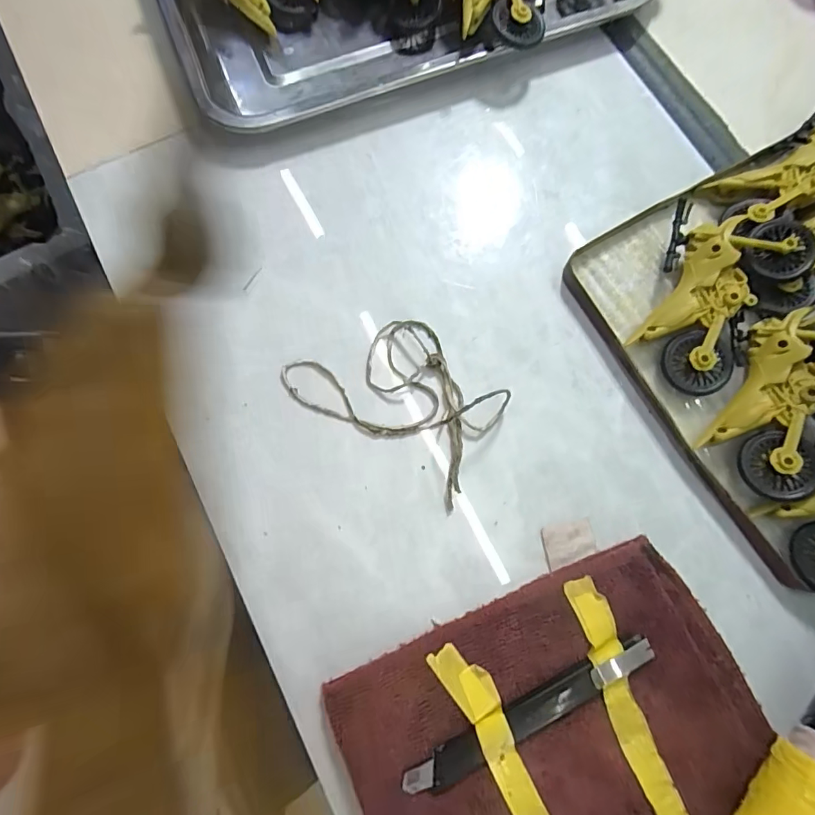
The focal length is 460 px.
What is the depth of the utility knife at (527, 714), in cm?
23.1
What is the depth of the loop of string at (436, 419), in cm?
27.8
